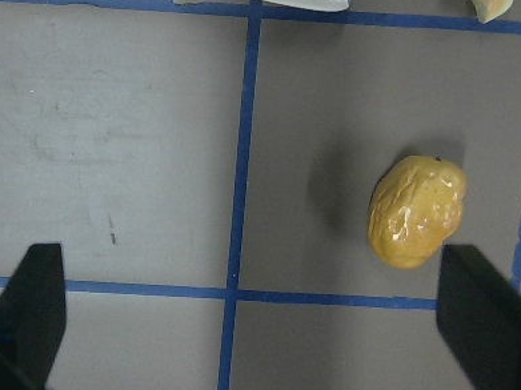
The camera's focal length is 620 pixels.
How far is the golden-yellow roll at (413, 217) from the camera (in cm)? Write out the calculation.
Physical size ~ 8.6 cm
Edges: (401, 267), (429, 158)
Apparent size = sqrt((429 - 401)**2 + (267 - 158)**2) = 113 px
Depth = focal length * physical size / apparent size = 620 * 8.6 / 113 = 47.2 cm
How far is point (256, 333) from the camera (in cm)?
50.6
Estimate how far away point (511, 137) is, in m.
0.493
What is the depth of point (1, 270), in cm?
49.9
